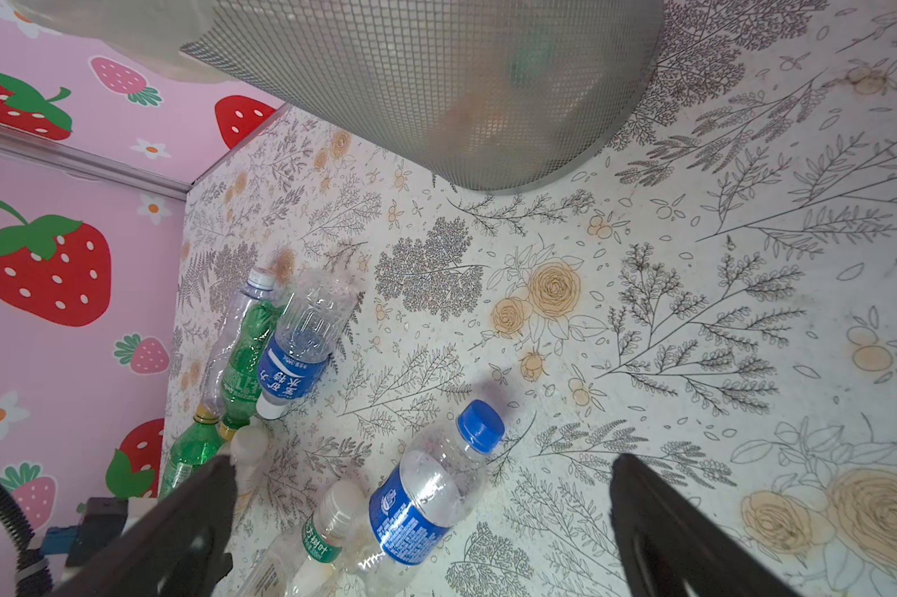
A mislabeled point sits on the green soda bottle seen at 240,390 although it was supposed to mark the blue-capped bottle seen at 431,490. Is the mistake an offset to the left or right? left
To slide the green soda bottle seen at 240,390 away from the blue-capped bottle seen at 431,490, which way do I push it, right or left, from the camera's view? left
If you set aside whichever of the blue-capped bottle seen at 431,490 and the green soda bottle seen at 240,390 is farther from the camera, is the green soda bottle seen at 240,390 what remains? no
